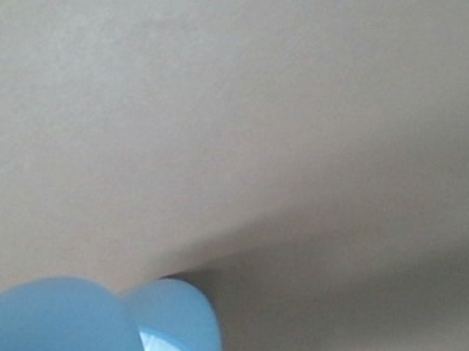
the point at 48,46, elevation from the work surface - 0 mm
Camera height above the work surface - 340 mm
